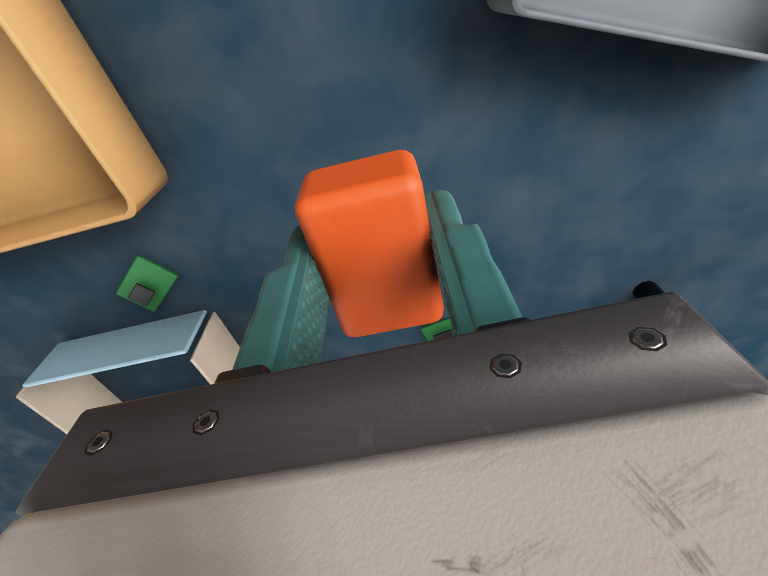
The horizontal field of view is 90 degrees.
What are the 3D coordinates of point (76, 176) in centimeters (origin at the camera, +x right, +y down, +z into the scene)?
(-20.1, -7.3, 25.3)

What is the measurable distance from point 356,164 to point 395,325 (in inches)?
2.31

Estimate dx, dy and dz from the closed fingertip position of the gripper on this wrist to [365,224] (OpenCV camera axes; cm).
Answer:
(-0.2, 0.3, -3.4)

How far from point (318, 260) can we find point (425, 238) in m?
0.035

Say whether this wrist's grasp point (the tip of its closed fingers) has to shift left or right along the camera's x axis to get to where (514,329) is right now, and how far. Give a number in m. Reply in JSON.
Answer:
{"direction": "right", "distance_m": 0.025}

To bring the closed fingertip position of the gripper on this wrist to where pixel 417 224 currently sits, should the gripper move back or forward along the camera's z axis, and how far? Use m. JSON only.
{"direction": "back", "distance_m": 0.033}

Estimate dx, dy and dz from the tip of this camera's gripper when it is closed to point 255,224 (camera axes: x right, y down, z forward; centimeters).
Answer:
(-9.1, -2.4, 13.2)

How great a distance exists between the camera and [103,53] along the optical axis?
0.215m

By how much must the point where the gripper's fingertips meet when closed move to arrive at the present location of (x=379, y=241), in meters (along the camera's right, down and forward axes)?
(0.002, 0.008, -0.030)

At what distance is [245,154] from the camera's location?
252mm

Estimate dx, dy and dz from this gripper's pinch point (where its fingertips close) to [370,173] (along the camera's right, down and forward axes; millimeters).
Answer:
(-1, -12, -33)

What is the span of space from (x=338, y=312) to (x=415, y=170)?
2.22 inches

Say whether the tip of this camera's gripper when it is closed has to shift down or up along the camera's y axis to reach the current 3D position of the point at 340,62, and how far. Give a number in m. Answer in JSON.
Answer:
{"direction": "up", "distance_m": 0.107}

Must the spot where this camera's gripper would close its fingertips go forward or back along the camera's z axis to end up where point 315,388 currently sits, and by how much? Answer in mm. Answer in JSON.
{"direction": "back", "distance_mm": 86}

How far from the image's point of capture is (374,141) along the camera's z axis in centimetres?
24.9

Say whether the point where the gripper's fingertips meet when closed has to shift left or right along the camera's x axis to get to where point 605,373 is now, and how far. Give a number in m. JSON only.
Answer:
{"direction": "right", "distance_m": 0.035}

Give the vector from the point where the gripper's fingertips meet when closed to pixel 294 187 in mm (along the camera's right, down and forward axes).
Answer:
(-58, -47, 116)

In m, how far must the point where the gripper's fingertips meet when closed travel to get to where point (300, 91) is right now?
0.132

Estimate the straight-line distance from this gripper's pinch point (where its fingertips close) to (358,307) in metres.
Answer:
0.033

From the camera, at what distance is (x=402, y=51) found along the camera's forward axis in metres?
0.219
